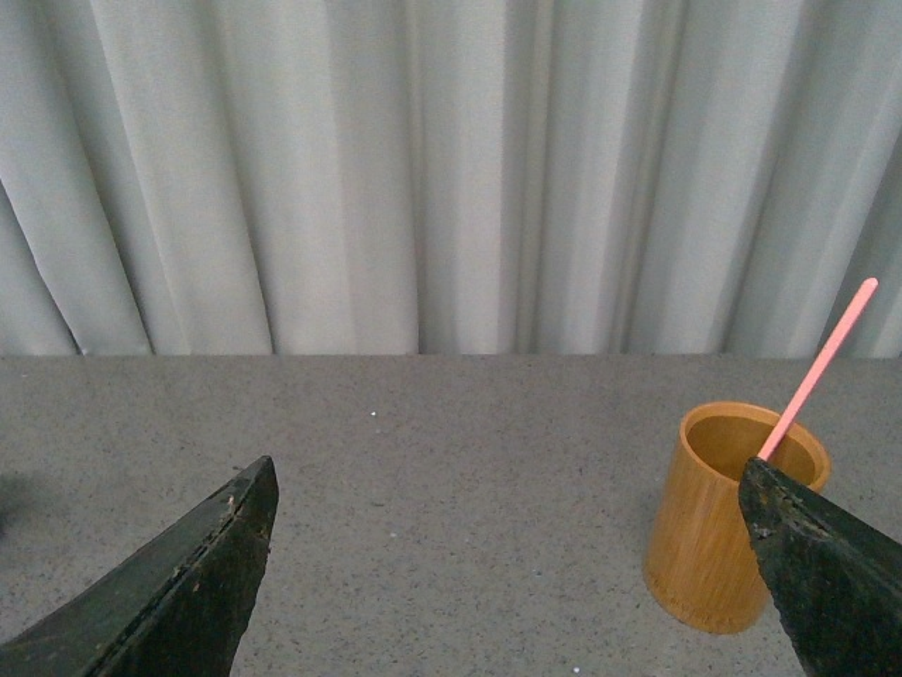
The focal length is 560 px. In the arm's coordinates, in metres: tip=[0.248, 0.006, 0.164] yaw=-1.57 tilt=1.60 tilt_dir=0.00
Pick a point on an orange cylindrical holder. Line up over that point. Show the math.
Orange cylindrical holder: pixel (719, 542)
Where the gripper would land: below the picture
Gap right in the picture: about 0.141 m
Gap up in the picture: about 0.154 m
Picture right, in the arm's axes = (cos(yaw), sin(yaw)) = (cos(-1.57), sin(-1.57)) = (0.001, -1.000)
Picture up, in the arm's axes = (-sin(yaw), cos(yaw)) = (1.000, 0.001)
Move = gap right * picture right + gap up * picture up = 0.141 * (0.001, -1.000) + 0.154 * (1.000, 0.001) = (0.154, -0.141) m
Goal = tip + move = (0.248, 0.006) + (0.154, -0.141) = (0.402, -0.135) m
Distance to move = sqrt(0.154^2 + (-0.141)^2) = 0.209 m
Already lined up (within 0.02 m)? 0.209 >= 0.02, so no
